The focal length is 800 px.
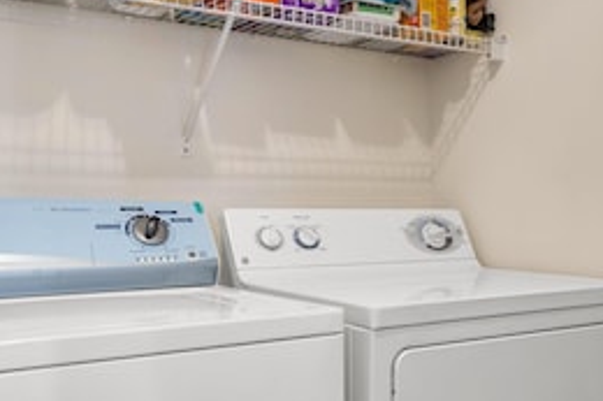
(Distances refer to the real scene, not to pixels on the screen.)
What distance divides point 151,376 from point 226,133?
1.02m

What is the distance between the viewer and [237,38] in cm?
220

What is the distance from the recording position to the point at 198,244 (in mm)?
1946

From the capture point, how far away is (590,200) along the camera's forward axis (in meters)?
1.94

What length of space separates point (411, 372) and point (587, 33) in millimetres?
1023

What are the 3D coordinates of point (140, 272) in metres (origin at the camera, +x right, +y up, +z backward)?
(-0.34, -0.16, -1.85)

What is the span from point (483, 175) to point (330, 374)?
1082 mm

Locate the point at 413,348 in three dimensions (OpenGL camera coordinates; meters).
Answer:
(0.21, -0.28, -1.48)

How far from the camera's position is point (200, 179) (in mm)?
2148

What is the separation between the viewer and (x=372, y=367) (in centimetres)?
144

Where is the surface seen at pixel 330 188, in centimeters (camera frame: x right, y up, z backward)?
(9, 3, -233)

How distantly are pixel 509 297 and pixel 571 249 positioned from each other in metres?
0.50

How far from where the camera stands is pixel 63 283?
1.77 m

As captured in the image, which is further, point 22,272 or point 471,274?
point 471,274

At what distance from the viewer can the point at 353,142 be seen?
7.78 ft

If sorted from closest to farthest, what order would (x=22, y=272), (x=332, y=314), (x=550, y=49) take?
1. (x=332, y=314)
2. (x=22, y=272)
3. (x=550, y=49)

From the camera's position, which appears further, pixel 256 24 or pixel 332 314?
pixel 256 24

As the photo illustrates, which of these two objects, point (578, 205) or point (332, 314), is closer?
point (332, 314)

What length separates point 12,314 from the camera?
1.51 meters

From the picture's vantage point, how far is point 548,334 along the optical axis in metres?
1.64

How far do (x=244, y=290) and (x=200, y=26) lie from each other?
0.74 m

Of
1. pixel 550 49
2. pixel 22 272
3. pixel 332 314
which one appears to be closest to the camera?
pixel 332 314

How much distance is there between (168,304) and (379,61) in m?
1.14
